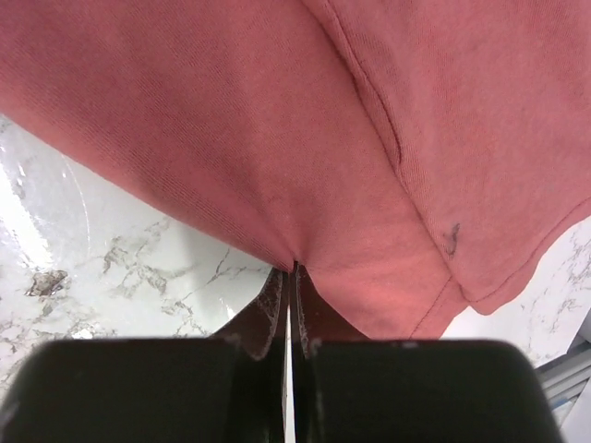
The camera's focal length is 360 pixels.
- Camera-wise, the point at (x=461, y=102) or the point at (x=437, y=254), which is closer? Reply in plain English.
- That would be the point at (x=461, y=102).
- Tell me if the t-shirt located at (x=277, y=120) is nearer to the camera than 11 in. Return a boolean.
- true
